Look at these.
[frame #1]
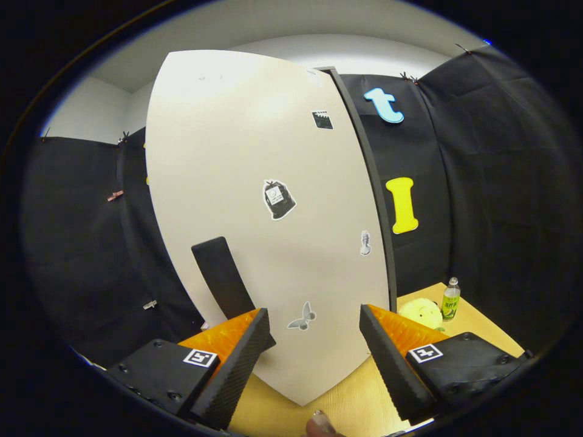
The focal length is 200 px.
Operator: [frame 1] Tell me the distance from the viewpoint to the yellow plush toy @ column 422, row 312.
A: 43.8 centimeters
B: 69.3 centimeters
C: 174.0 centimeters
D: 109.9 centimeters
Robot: A
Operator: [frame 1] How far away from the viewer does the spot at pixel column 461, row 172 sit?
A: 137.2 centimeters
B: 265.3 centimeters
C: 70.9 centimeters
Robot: C
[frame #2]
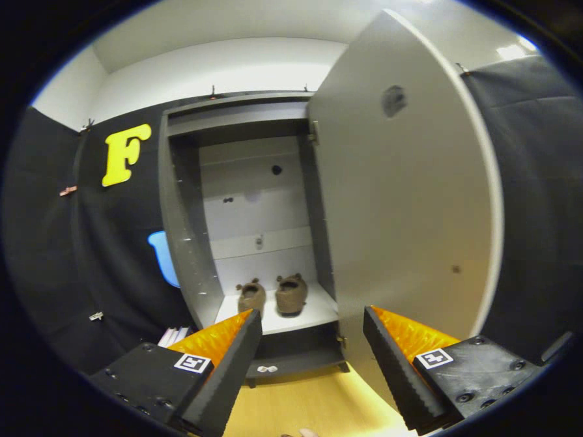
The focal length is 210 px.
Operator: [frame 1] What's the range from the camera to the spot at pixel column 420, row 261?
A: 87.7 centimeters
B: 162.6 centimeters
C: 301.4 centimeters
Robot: A
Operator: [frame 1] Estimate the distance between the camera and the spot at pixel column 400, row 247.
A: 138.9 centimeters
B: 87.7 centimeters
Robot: B
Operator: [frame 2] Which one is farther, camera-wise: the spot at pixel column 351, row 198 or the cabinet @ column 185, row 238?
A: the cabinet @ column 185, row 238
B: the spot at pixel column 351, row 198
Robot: A
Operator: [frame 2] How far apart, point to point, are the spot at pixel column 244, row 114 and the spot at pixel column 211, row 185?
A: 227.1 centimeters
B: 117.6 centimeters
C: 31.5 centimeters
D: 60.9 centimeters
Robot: C
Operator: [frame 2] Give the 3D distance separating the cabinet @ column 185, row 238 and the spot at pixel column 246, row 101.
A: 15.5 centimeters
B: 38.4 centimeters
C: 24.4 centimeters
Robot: B
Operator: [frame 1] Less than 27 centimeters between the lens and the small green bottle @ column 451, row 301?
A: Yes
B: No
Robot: B
